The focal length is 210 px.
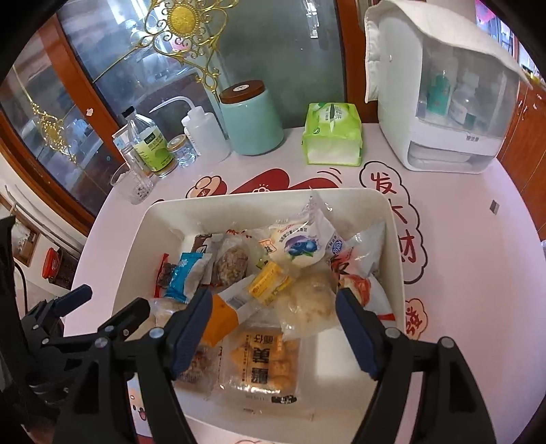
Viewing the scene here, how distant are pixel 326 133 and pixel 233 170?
0.633 ft

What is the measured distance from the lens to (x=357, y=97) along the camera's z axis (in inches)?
14.15

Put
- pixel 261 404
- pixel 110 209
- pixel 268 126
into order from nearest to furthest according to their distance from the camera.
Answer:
pixel 261 404
pixel 268 126
pixel 110 209

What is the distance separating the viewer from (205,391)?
188 millimetres

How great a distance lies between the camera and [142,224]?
252 mm

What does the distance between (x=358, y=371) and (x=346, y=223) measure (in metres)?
0.18

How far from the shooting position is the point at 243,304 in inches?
7.93

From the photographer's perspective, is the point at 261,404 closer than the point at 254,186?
Yes

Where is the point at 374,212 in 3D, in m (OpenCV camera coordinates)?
(0.112, -0.025, 0.211)

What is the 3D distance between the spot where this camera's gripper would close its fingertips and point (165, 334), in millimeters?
74

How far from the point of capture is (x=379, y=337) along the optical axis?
7.1 centimetres

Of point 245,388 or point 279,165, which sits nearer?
point 245,388

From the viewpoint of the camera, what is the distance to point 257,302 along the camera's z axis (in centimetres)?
20.7

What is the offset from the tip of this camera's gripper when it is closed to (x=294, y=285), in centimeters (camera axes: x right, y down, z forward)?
(2.0, 1.4, 7.4)

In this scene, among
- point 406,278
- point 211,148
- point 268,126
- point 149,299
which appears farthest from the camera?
point 211,148

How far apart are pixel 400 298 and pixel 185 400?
0.779ft

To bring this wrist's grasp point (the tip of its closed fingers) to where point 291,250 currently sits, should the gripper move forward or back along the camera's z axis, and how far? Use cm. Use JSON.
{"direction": "forward", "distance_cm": 8.4}

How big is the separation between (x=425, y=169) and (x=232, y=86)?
1.302 feet

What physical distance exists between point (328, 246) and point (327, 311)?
0.226ft

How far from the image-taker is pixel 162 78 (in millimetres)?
326

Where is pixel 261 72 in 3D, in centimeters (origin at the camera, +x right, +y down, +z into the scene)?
(-2.7, -34.9, 34.8)

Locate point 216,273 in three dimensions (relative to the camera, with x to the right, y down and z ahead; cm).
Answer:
(-7.5, 4.9, 26.2)

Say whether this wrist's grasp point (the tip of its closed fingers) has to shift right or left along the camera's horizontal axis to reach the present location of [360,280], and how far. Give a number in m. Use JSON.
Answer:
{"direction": "right", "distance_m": 0.076}

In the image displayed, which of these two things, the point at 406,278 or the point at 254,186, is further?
the point at 254,186

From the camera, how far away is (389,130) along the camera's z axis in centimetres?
30.3

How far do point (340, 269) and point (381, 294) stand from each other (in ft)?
0.15

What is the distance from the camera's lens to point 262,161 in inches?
15.33
